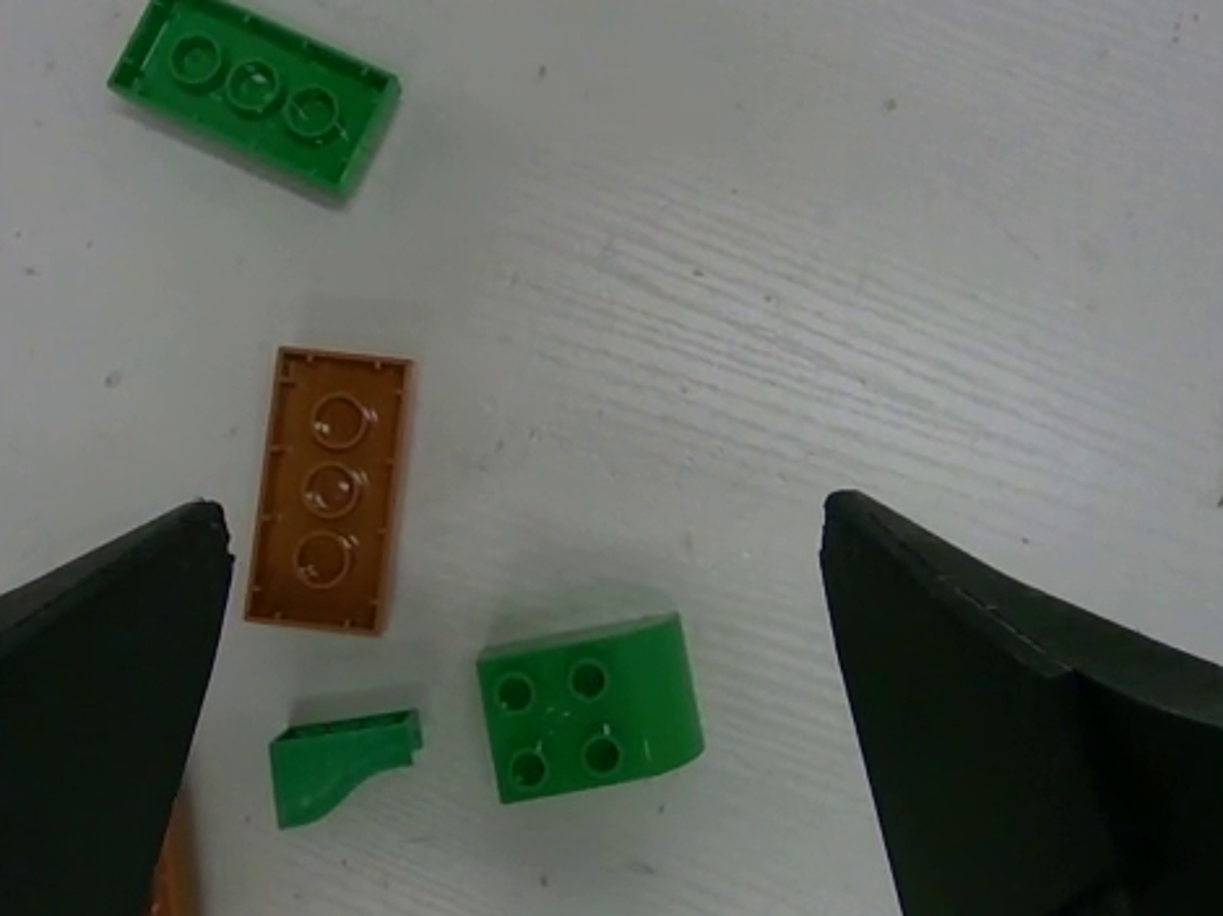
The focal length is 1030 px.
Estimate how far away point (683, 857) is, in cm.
23.8
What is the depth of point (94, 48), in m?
0.258
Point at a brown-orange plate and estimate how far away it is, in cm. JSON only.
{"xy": [329, 482], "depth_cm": 23.9}
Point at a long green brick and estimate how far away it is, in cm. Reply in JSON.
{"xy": [253, 84], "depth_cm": 25.1}
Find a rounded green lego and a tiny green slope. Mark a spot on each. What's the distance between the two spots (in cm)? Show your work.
Rounded green lego: at (594, 711), depth: about 22.1 cm
Tiny green slope: at (342, 763), depth: about 22.7 cm
Difference in the image plane: about 5.7 cm
Depth difference = 22.7 - 22.1 = 0.6 cm
Distance = sqrt(difference in the image plane^2 + depth difference^2) = sqrt(5.7^2 + 0.6^2) = 5.7 cm
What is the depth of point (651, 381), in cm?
24.8
